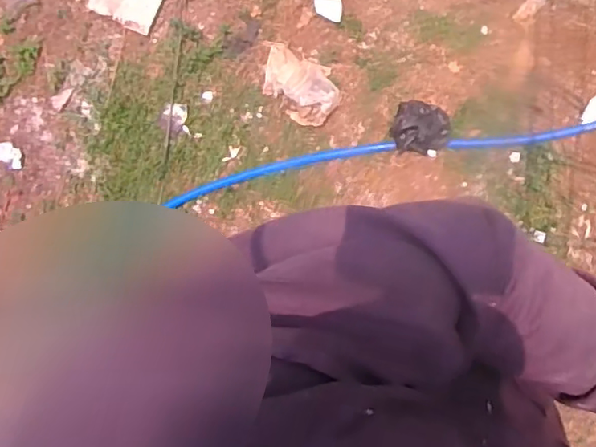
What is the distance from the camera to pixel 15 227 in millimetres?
1781

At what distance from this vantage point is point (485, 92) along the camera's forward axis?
1.47 meters

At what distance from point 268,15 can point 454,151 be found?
63.7 cm

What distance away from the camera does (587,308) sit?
0.34 metres

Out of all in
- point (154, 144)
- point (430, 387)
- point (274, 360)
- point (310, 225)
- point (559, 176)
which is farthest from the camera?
point (154, 144)

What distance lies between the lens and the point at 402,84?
1.50 metres

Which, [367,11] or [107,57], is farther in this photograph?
[107,57]

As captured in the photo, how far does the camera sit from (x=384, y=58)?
1.50 meters

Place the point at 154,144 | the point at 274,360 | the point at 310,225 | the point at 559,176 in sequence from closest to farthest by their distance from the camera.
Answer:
the point at 274,360, the point at 310,225, the point at 559,176, the point at 154,144

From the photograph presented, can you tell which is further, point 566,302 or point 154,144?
point 154,144

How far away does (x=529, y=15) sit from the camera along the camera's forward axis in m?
1.43

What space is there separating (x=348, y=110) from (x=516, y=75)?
1.466 ft

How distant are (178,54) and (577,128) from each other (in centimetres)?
110.4

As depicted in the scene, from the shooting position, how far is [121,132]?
5.389ft

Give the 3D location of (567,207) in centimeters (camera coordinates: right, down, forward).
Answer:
(67.7, -4.0, 139.5)

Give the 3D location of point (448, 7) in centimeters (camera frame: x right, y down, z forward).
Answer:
(40.4, -58.0, 148.7)

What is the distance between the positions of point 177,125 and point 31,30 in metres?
0.57

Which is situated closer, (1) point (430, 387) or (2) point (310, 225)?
(1) point (430, 387)

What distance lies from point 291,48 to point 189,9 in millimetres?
346

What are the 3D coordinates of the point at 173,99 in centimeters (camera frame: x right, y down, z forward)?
(-35.5, -35.5, 161.9)

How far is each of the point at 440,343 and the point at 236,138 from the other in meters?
1.35

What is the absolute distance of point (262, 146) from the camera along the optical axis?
5.110 feet

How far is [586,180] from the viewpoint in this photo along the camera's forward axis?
4.547 ft
